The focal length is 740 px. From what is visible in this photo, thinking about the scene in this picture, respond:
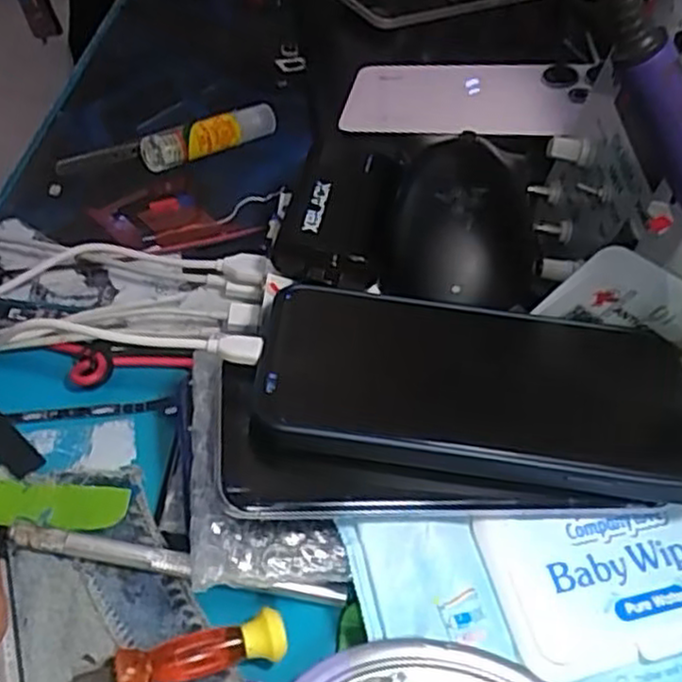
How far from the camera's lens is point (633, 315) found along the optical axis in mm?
302

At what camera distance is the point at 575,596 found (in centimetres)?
24.3

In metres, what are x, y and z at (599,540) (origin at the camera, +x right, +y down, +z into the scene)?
(0.087, 0.068, 0.254)

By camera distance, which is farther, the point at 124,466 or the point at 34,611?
the point at 124,466

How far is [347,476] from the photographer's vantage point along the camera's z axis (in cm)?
25.3

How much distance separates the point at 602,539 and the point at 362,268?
0.14 meters

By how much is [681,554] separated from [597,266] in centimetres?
10.7

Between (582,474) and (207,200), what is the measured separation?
263 mm

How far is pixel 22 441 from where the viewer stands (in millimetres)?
287

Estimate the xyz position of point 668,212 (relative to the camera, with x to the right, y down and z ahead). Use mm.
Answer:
(124, -49, 285)

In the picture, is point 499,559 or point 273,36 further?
point 273,36

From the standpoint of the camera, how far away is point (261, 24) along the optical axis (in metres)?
0.59

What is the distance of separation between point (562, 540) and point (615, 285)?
0.334ft

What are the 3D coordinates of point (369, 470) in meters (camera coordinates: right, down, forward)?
(0.009, 0.043, 0.250)

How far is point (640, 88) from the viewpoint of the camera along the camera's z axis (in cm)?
21.1

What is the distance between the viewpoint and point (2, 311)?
344mm

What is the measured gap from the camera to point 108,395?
1.017 feet

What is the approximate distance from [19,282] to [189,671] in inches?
8.17

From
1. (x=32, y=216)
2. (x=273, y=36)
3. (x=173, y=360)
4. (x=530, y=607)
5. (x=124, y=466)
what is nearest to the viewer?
(x=530, y=607)

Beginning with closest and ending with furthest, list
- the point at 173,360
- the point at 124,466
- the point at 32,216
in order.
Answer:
the point at 124,466
the point at 173,360
the point at 32,216

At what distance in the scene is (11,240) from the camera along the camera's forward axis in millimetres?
368

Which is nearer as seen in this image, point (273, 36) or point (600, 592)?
point (600, 592)

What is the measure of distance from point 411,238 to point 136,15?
0.40 meters
